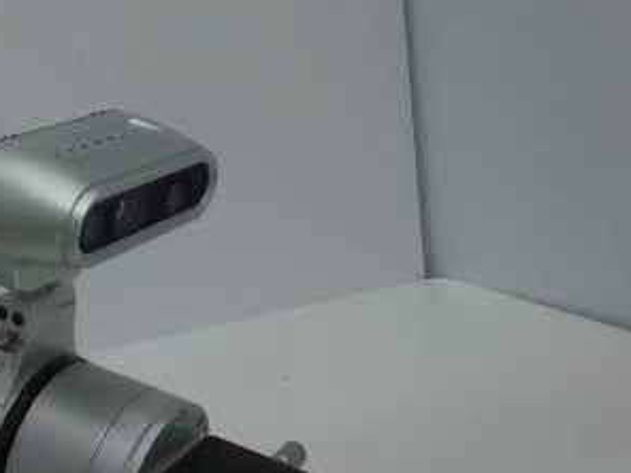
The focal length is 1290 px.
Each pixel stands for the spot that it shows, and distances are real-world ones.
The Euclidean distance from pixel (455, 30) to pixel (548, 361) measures 25.3 centimeters.
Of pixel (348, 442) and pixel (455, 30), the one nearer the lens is pixel (348, 442).
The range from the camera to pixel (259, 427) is 69.4 centimeters.
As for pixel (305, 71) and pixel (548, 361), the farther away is pixel (305, 71).
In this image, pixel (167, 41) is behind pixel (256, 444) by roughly 18.8 centimeters.
